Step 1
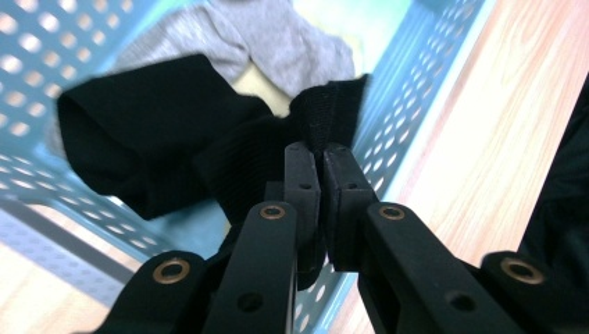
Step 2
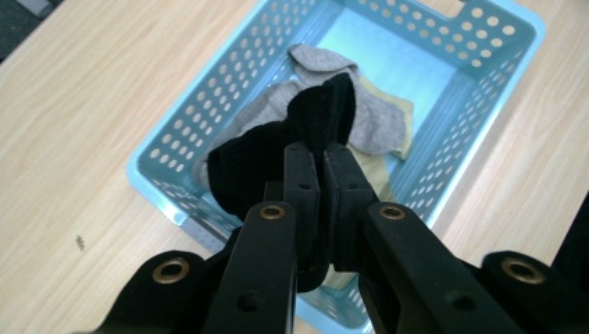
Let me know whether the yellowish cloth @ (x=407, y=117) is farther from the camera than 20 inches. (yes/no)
No.

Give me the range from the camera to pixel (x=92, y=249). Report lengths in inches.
Approx. 11.7 inches.

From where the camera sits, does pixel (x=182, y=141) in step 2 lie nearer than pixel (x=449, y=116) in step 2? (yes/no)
Yes.

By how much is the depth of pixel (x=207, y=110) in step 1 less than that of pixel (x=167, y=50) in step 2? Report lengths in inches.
6.3 inches.

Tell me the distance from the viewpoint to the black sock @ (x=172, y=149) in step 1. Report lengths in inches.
Approx. 6.4 inches.

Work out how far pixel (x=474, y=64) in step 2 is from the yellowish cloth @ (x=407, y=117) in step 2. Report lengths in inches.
Approx. 3.4 inches.

